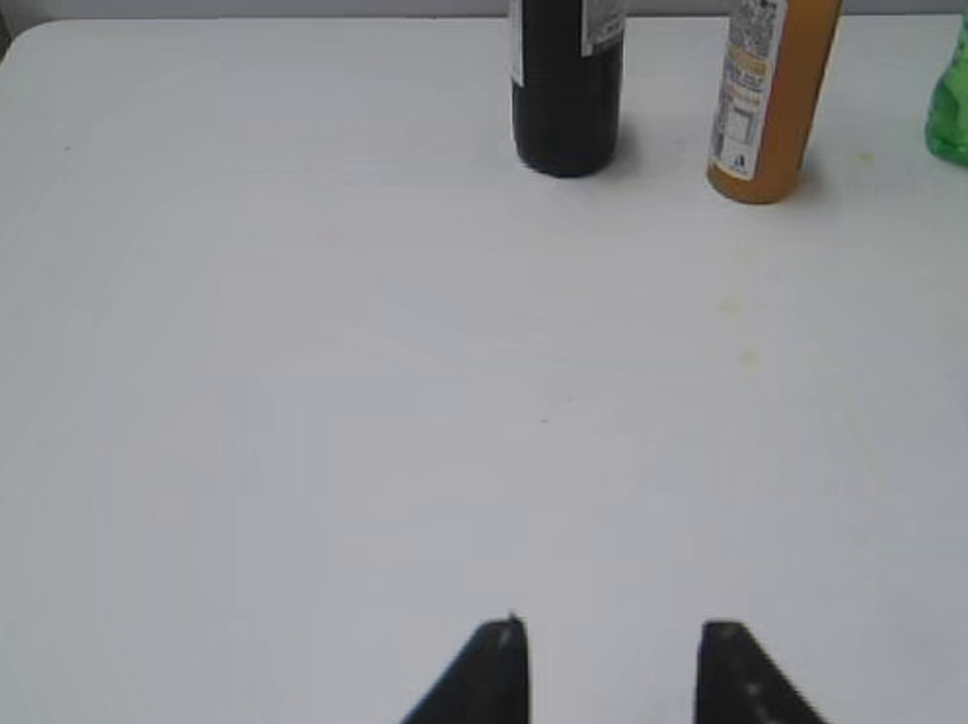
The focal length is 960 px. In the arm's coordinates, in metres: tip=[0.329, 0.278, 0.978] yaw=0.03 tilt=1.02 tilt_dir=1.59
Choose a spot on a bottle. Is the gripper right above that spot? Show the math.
Bottle: at (780, 39)
Spot straight below the gripper: below the picture
Gap right in the picture ≈ 0.085 m
Gap up in the picture ≈ 0.376 m
Picture right, in the arm's axes = (cos(yaw), sin(yaw)) = (cos(0.03), sin(0.03)) = (1.000, 0.030)
Picture up, in the arm's axes = (-sin(yaw), cos(yaw)) = (-0.030, 1.000)
Move = gap right × picture right + gap up × picture up = 0.085 × (1.000, 0.030) + 0.376 × (-0.030, 1.000) = (0.074, 0.379) m
Goal = tip + move = (0.329, 0.278) + (0.074, 0.379) = (0.403, 0.657) m
Length of the move = √(0.074² + 0.379²) = 0.386 m
Lined up (within 0.02 m)? 0.386 ≥ 0.02, so no
